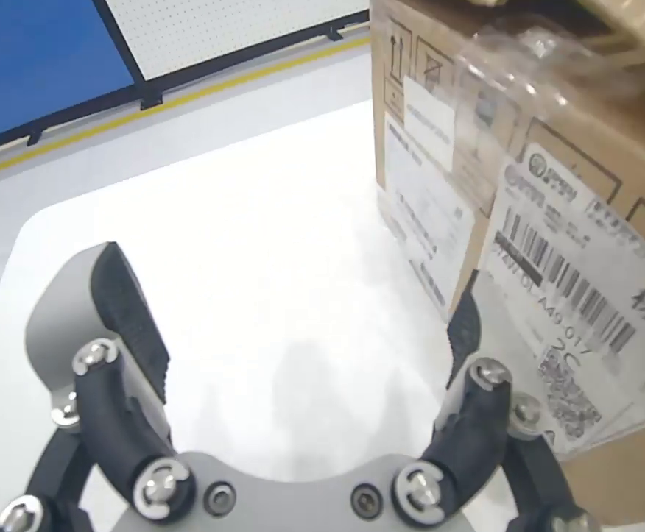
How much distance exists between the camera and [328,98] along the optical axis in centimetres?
169.2

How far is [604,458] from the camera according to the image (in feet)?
0.40

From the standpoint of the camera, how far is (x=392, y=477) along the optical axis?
0.208 feet

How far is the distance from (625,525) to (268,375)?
19.2cm

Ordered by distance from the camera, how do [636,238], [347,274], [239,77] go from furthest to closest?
[239,77]
[347,274]
[636,238]

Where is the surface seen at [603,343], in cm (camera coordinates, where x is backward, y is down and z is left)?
(-10.6, 2.3, -8.2)

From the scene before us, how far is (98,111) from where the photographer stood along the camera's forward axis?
1.89 m

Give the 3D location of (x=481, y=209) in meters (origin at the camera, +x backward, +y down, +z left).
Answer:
(-0.148, -0.023, -0.064)

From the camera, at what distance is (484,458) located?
0.229ft

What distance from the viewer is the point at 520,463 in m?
0.08

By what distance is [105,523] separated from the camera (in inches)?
7.20

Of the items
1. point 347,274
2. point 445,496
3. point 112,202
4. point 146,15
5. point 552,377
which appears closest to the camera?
point 445,496

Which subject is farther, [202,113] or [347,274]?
[202,113]

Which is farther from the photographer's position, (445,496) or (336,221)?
(336,221)

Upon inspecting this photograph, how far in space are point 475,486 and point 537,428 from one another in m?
0.02

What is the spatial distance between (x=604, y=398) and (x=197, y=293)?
0.812 feet

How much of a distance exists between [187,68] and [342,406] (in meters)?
2.24

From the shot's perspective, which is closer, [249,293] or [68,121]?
[249,293]

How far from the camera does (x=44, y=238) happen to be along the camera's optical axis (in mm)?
344

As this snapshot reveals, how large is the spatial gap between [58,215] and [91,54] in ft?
6.32

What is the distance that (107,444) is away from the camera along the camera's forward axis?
0.07 meters

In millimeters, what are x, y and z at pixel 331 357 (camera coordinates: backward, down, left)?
(-228, 58, -6)

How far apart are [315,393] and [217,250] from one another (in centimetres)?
15.1
